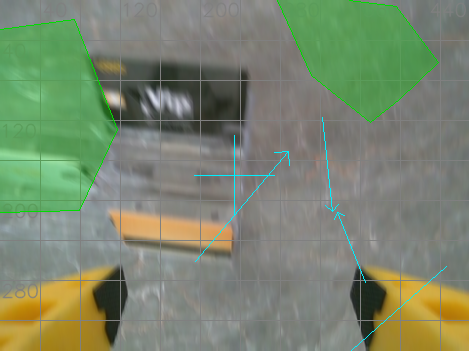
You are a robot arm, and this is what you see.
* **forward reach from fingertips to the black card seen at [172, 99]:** 9.7 cm
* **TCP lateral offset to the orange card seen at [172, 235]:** Left by 4.8 cm
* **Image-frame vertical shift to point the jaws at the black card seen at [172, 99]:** Up
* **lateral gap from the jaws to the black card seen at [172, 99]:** Left by 3.8 cm
